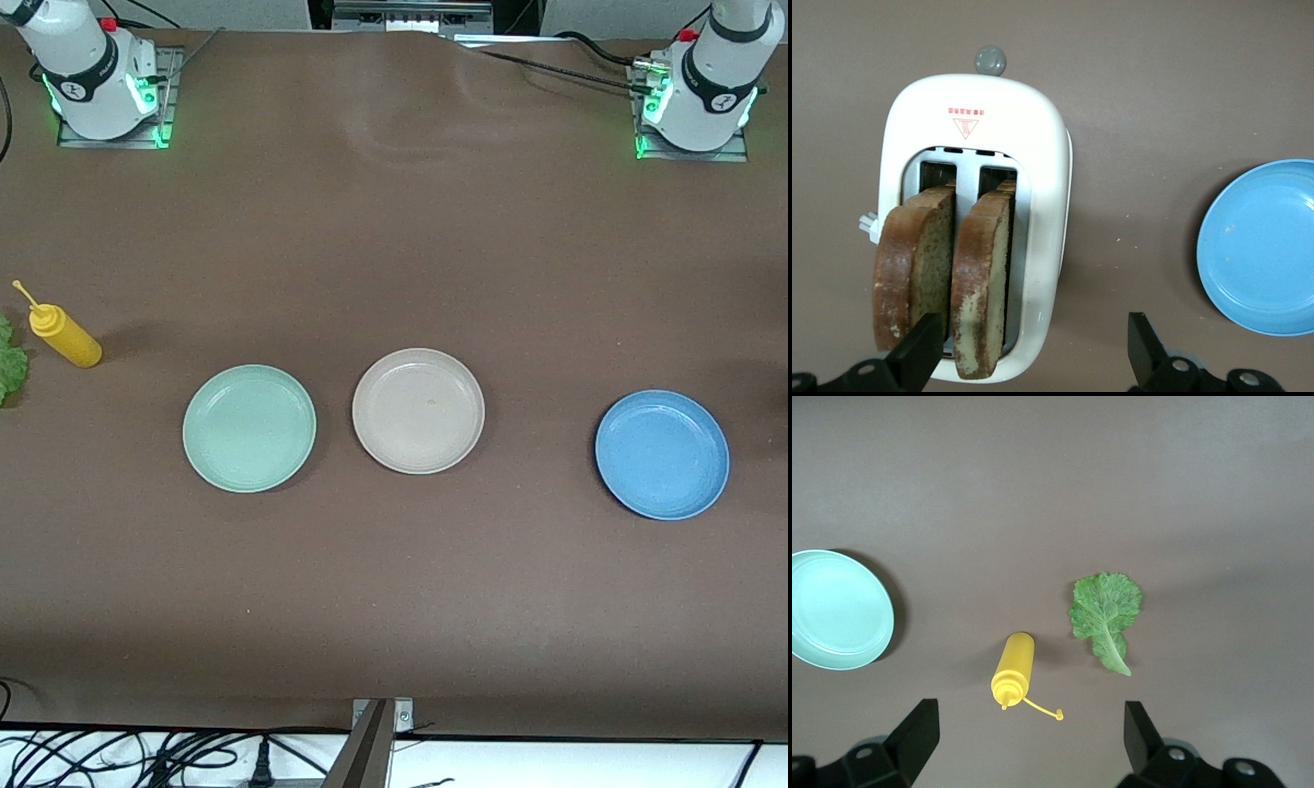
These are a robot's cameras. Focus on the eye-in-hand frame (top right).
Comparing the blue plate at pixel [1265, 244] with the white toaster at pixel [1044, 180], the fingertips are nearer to the white toaster.
